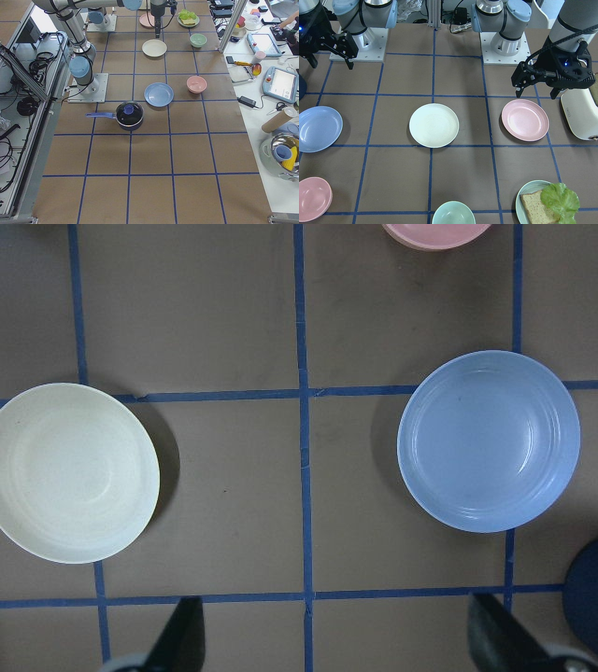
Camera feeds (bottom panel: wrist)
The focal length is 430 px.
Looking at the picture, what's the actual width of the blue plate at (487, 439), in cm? Just about 19.9 centimetres.
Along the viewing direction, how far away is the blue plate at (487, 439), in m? Maybe 0.493 metres.
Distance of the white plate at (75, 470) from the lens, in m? 0.496 metres from the camera.
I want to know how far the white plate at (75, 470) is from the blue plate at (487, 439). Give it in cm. It comes to 46.9 centimetres.
